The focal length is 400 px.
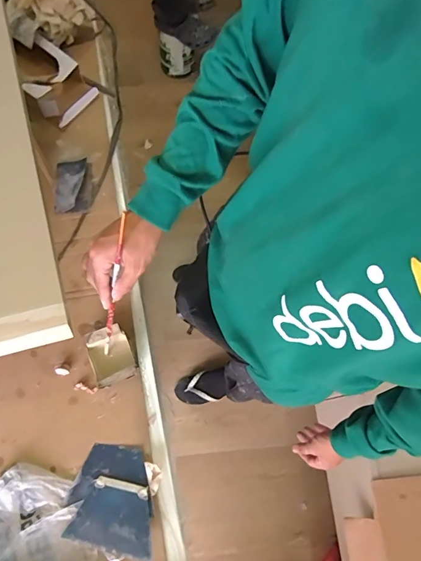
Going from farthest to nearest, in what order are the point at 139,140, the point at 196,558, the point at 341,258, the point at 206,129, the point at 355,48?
the point at 139,140
the point at 196,558
the point at 206,129
the point at 341,258
the point at 355,48

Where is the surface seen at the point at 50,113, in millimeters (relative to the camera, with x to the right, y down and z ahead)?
(-336, -345, 848)

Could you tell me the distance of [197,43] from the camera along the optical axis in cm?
177.2

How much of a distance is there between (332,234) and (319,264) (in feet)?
0.099

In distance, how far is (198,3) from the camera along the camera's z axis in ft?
5.915

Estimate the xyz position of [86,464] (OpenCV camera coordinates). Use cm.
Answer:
(-20.1, 29.9, 60.5)

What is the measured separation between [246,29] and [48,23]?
0.594 meters

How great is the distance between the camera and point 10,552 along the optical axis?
54.0 centimetres

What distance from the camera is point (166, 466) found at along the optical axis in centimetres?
61.9

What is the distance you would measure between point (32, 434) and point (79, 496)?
0.128 metres

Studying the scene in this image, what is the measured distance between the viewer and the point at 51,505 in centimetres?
57.5

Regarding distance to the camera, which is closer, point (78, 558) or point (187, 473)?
point (78, 558)

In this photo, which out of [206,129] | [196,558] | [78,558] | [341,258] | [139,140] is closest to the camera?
[341,258]

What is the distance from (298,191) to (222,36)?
9.80 inches

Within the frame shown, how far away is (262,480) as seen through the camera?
52.03 inches

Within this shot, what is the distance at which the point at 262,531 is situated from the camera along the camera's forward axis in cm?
126.1

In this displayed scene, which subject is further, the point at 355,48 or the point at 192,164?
the point at 192,164

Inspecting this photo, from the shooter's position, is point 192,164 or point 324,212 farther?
point 192,164

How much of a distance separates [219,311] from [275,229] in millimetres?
238

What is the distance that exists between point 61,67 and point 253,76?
55.6cm

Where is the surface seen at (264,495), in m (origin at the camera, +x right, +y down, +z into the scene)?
(0.186, 0.741, 1.305)

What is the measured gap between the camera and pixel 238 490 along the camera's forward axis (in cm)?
130.7

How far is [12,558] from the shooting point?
0.545 meters
